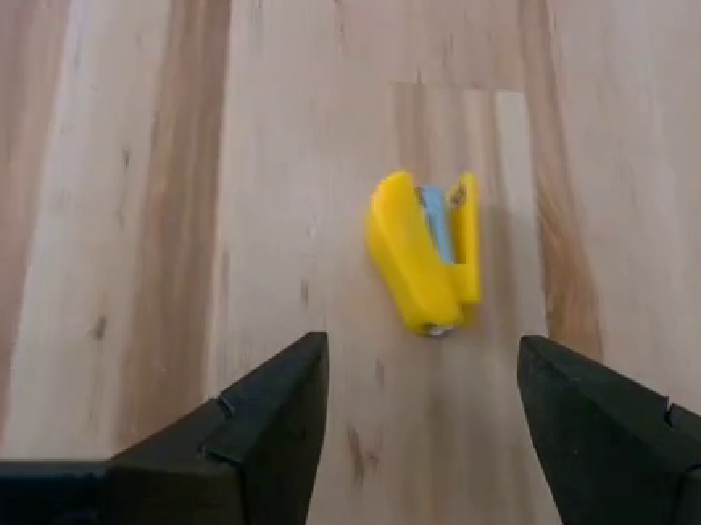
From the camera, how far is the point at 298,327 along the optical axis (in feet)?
0.45

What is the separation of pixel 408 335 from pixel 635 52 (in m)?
0.13

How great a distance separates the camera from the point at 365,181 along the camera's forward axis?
14.9 centimetres

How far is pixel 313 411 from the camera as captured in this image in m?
0.09

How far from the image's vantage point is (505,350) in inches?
5.47

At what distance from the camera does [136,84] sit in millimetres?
151

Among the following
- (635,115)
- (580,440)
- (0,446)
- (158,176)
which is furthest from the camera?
(635,115)

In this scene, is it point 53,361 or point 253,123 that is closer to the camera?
point 53,361

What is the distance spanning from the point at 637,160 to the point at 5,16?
0.19m

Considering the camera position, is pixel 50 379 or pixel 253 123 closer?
pixel 50 379

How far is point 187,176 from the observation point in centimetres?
14.4

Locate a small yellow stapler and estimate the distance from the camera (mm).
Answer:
(424, 255), 126 mm

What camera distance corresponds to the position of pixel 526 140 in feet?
0.52

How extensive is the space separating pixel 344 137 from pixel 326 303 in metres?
0.05

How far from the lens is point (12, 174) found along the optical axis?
0.14 m

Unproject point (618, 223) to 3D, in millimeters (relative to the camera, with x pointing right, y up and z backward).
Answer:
(81, 12, -153)

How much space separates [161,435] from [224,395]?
0.01 metres

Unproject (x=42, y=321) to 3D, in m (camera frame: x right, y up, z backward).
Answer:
(-0.075, -0.014, -0.130)
